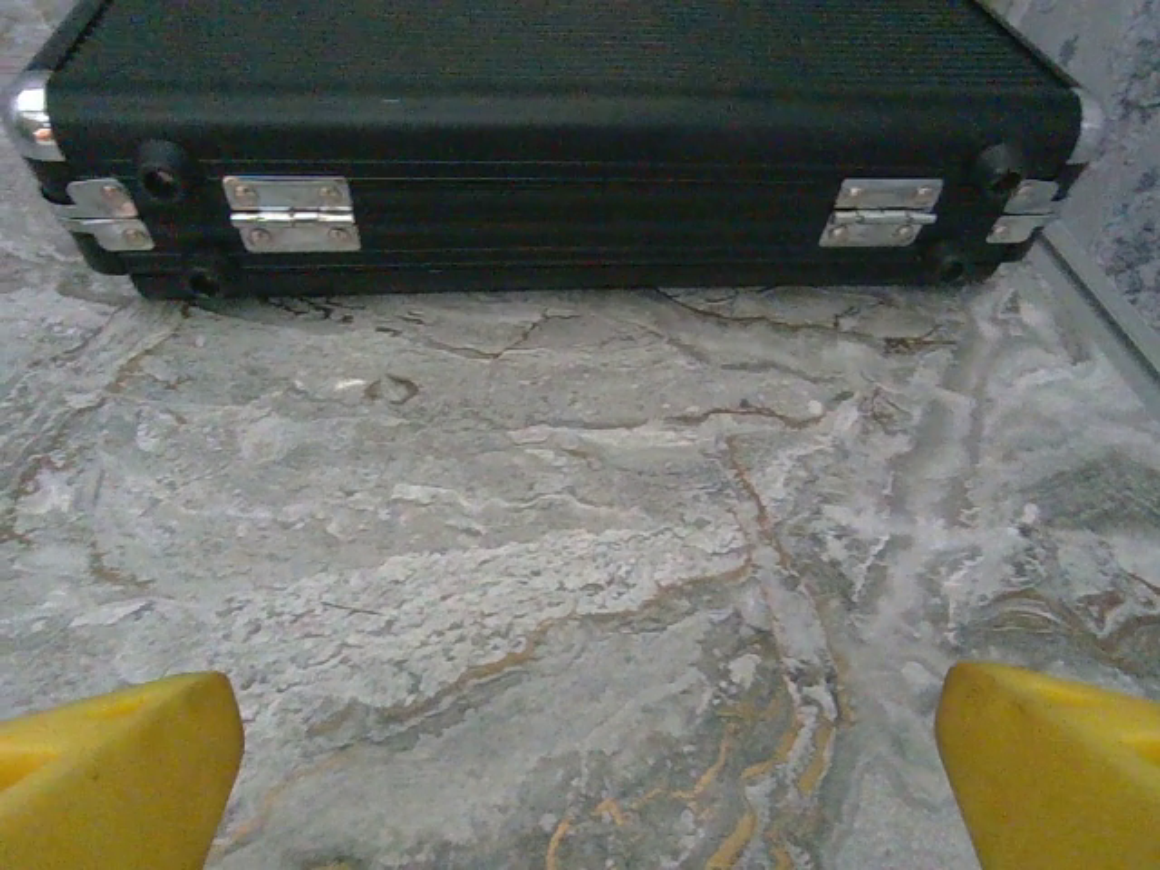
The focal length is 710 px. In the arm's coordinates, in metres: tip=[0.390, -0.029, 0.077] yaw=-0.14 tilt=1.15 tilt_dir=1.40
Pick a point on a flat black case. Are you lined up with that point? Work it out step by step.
Flat black case: pixel (544, 145)
Where the gripper would land if lowered straight down: (570, 813)
Gap right in the picture ≈ -0.010 m
Gap up in the picture ≈ 0.145 m
Picture right, in the arm's axes = (cos(yaw), sin(yaw)) = (cos(-0.14), sin(-0.14)) = (0.990, -0.140)
Picture up, in the arm's axes = (-sin(yaw), cos(yaw)) = (0.140, 0.990)
Move = gap right × picture right + gap up × picture up = -0.010 × (0.990, -0.140) + 0.145 × (0.140, 0.990) = (0.010, 0.145) m
New position = tip + move = (0.390, -0.029) + (0.010, 0.145) = (0.400, 0.116) m
Length of the move = √(0.010² + 0.145²) = 0.145 m
Lined up (within 0.02 m)? 0.145 ≥ 0.02, so no
